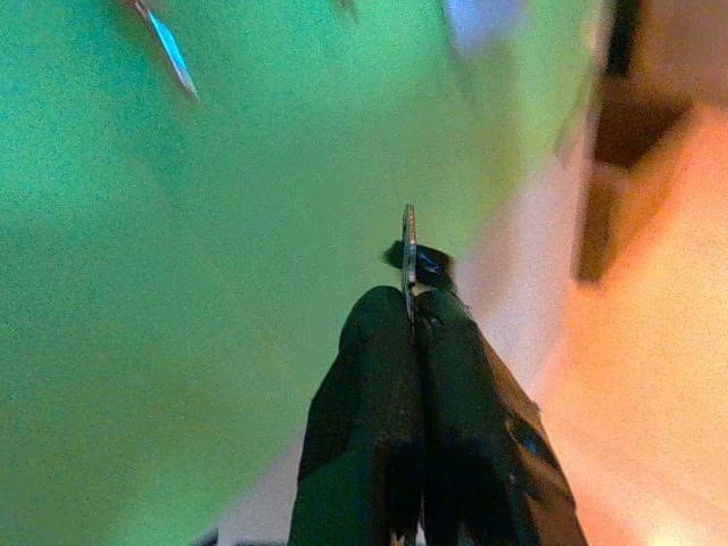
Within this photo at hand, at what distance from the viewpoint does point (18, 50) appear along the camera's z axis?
13.7 centimetres

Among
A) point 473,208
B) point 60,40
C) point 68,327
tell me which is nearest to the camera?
point 60,40

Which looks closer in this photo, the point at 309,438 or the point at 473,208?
the point at 309,438

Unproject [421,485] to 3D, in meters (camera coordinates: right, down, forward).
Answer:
(0.007, 0.028, 0.062)

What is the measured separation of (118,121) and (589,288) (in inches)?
34.41

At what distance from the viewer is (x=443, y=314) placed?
8.0 cm

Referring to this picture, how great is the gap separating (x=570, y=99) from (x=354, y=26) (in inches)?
11.84

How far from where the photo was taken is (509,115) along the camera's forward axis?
360mm

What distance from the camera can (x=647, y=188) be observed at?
34.00 inches

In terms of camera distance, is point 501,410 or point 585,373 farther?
point 585,373

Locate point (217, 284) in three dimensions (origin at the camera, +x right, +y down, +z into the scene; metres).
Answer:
(-0.071, 0.006, 0.220)

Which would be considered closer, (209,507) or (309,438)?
(309,438)

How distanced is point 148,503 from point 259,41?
0.236 metres

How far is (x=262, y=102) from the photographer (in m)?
0.200

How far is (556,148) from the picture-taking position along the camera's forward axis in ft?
1.513

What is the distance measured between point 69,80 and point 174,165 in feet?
0.146

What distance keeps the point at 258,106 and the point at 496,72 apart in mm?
195

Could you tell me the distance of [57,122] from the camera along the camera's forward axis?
150mm

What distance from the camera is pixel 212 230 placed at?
0.207m

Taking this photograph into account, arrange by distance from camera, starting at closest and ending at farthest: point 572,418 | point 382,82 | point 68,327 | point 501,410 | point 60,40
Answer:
point 501,410 → point 60,40 → point 68,327 → point 382,82 → point 572,418

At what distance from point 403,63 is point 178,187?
140 mm

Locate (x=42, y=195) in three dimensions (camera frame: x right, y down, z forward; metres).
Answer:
(-0.110, -0.026, 0.156)

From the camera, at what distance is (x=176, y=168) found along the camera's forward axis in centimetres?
18.4
